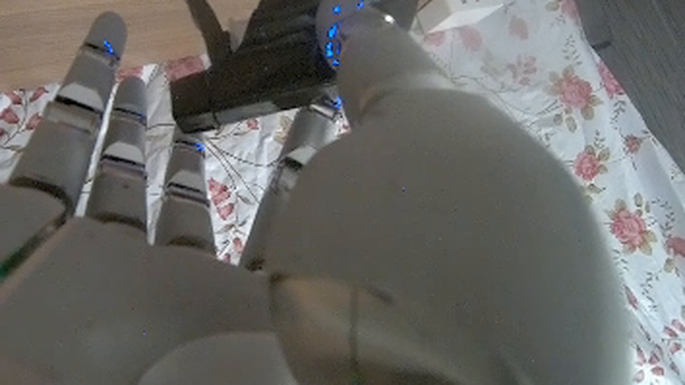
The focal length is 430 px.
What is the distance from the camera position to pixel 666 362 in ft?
2.840

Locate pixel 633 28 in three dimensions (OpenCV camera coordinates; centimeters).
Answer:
(102.6, -56.7, 180.5)

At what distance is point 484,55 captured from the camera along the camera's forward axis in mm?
913

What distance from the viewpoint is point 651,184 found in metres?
0.963

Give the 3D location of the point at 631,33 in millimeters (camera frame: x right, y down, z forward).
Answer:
(1023, -550, 1813)

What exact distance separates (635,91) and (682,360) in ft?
4.047

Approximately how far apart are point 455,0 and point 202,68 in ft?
1.560

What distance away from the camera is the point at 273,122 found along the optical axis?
63.1 cm

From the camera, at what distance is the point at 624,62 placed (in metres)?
1.851

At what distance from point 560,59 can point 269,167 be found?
2.060ft

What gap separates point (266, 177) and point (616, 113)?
27.61 inches

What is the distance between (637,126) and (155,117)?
0.896 meters

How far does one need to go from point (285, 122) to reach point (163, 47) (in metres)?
0.204

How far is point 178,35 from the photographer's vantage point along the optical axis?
0.526 m

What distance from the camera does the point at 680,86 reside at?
1778 mm

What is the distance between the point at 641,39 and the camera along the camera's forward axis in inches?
70.96

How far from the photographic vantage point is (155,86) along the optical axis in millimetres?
571

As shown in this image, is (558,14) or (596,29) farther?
(596,29)

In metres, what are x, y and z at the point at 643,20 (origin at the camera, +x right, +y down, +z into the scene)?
(1.044, -0.584, 1.782)
